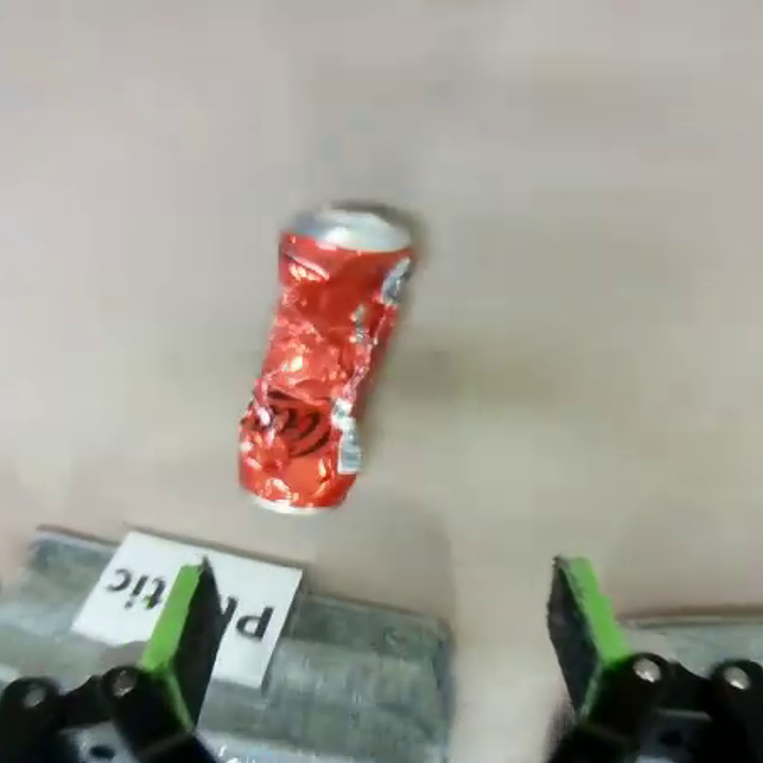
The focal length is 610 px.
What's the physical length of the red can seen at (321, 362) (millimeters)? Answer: 130
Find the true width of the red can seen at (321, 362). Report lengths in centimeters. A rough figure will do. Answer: 5
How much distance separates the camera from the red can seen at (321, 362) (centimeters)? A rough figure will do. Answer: 25
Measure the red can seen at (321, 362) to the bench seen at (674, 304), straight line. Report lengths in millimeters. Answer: 156
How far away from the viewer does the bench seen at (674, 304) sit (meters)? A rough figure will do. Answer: 0.24
